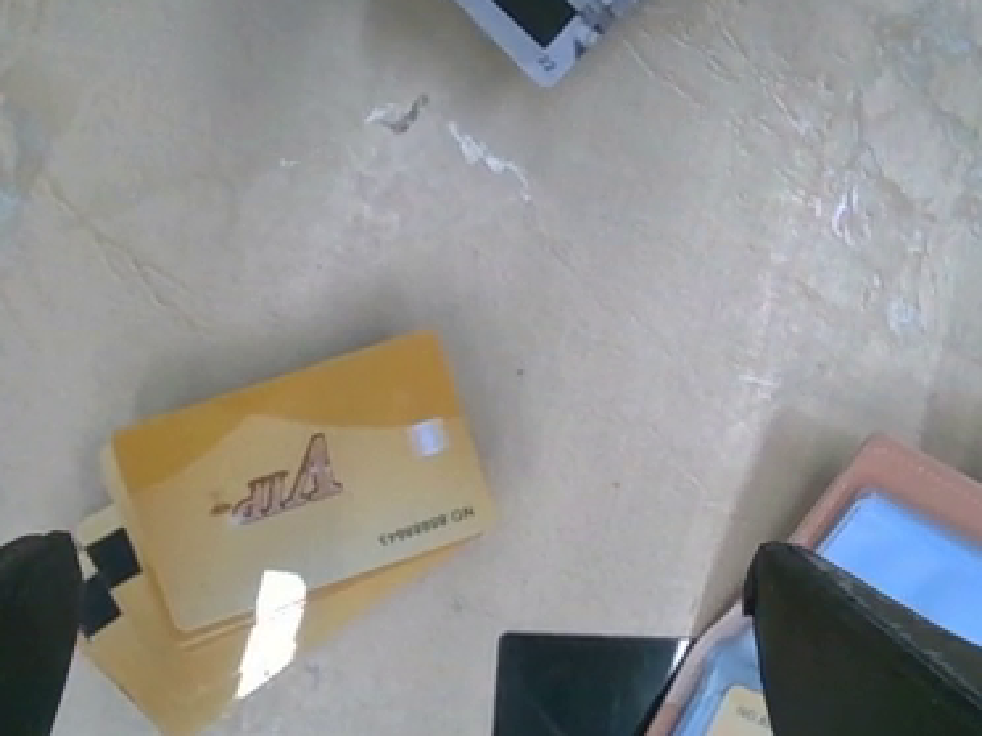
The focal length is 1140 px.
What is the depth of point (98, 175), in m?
0.30
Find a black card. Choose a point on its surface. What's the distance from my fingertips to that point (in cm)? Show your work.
Where the fingertips would meet: at (410, 568), depth: about 14.8 cm
Black card: at (582, 681), depth: about 32.5 cm
Forward = object depth - fingertip depth = 32.5 - 14.8 = 17.7 cm
Right of the fingertips: about 4.0 cm
Down from the fingertips: about 6.2 cm
Total distance = sqrt(forward^2 + right^2 + down^2) = sqrt(17.7^2 + 4.0^2 + 6.2^2) = 19.2 cm
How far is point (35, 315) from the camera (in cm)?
30.6
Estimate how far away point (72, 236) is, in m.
0.30
